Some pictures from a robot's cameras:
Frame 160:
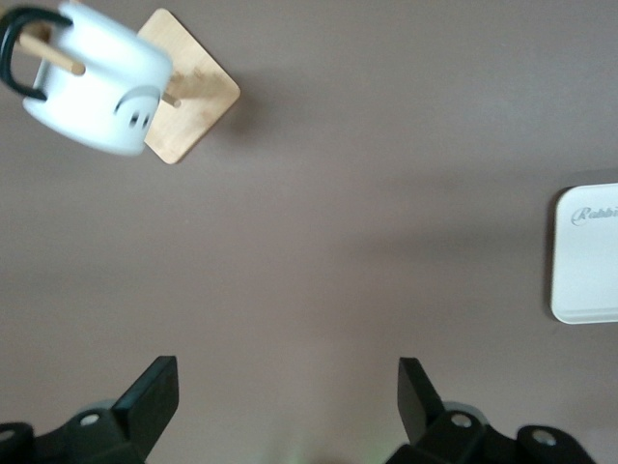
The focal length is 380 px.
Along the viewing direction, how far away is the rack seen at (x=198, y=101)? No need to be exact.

~55 cm

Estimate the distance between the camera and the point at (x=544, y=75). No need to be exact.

~53 cm

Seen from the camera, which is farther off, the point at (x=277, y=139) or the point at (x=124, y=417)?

the point at (x=277, y=139)

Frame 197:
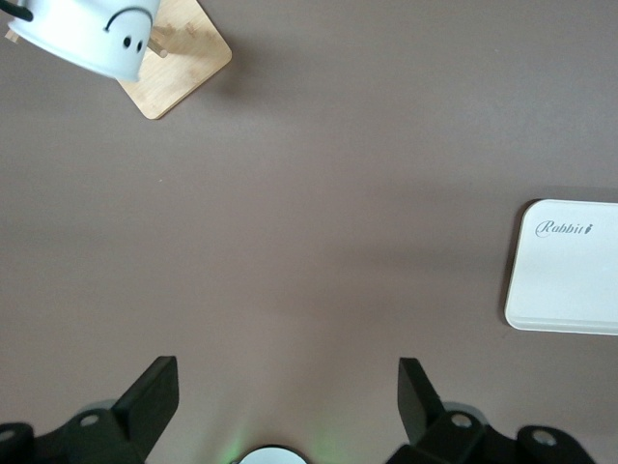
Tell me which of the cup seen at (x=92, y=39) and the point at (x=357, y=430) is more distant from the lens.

the point at (x=357, y=430)

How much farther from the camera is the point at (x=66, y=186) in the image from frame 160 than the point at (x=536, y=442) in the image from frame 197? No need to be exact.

50 cm

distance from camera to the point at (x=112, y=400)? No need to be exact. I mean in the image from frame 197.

~68 cm

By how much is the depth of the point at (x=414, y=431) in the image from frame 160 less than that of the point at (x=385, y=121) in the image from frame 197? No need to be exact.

43 cm

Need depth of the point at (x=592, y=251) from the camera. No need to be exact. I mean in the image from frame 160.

~57 cm

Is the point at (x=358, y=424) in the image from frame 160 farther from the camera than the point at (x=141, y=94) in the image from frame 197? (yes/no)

yes

